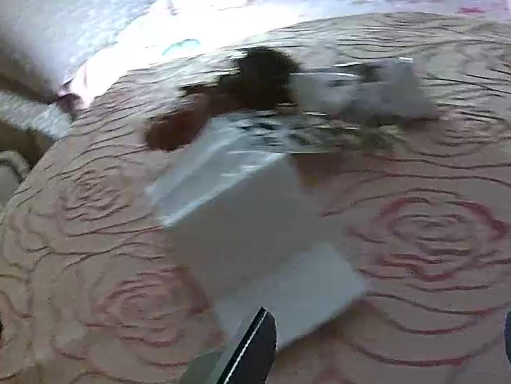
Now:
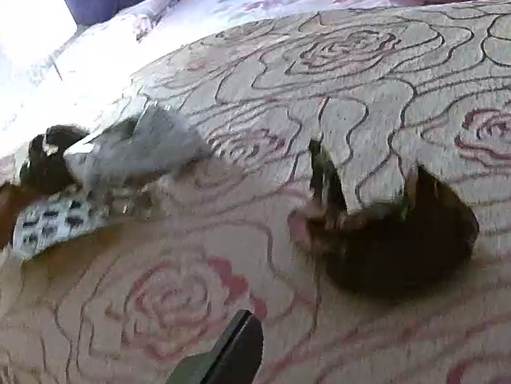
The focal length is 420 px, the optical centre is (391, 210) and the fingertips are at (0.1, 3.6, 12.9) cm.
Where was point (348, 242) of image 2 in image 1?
out of view
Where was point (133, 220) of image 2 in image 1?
[362, 155]
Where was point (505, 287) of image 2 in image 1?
out of view
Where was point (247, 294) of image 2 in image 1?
[510, 236]
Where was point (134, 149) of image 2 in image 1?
[379, 91]
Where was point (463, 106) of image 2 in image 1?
out of view
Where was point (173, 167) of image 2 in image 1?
[405, 119]
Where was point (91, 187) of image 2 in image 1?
[336, 112]
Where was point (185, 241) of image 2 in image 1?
[434, 184]
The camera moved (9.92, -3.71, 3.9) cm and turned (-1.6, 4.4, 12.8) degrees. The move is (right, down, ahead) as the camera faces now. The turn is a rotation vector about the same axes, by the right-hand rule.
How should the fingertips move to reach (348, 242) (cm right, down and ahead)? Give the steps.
Same point in image 1: out of view, so can't triangulate
Estimated depth ~ 13.6 cm
Right of the camera = (x - centre x) * depth / focal length = (348 - 391) * 13.6 / 420 = -1.4 cm
Down from the camera = (y - centre y) * depth / focal length = (242 - 210) * 13.6 / 420 = 1.0 cm
From the fingertips = (right, down, depth) - fingertips = (-1.4, 1.0, 13.6) - (0.1, 3.6, 12.9) = (-1.5, -2.6, 0.7) cm
If I closed now, would that point be between the fingertips? no
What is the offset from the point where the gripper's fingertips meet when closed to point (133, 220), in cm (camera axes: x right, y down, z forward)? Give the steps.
Same point in image 1: (362, 155)
Lens distortion: too large to triangulate
Estimated depth ~ 19.8 cm
Right of the camera ~ -14.1 cm
Down from the camera ~ 0.5 cm
From the fingertips = (right, down, depth) - fingertips = (-14.1, 0.5, 19.8) - (0.1, 3.6, 12.9) = (-14.2, -3.1, 6.9) cm
If I closed now, would that point be between the fingertips? no
